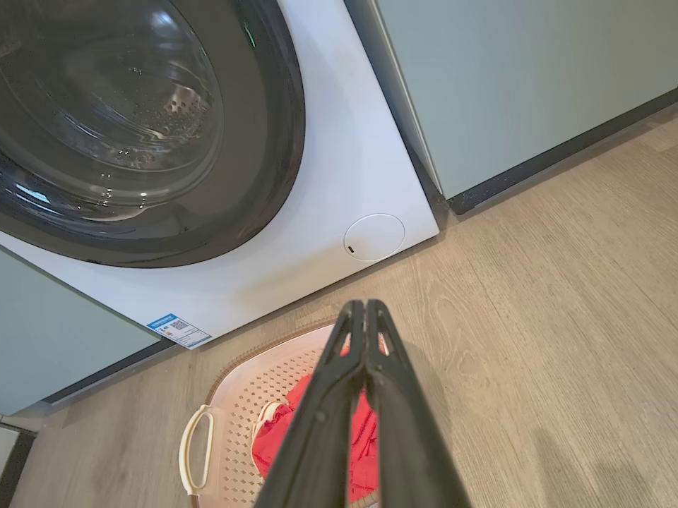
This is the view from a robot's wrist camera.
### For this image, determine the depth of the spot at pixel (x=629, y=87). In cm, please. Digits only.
51.8

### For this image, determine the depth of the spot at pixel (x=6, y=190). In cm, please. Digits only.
47.5

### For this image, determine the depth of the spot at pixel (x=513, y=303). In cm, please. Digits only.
53.0

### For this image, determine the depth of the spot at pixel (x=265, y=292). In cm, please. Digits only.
69.8

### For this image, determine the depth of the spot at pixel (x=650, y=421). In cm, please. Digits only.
36.2

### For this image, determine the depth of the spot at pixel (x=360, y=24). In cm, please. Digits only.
41.7

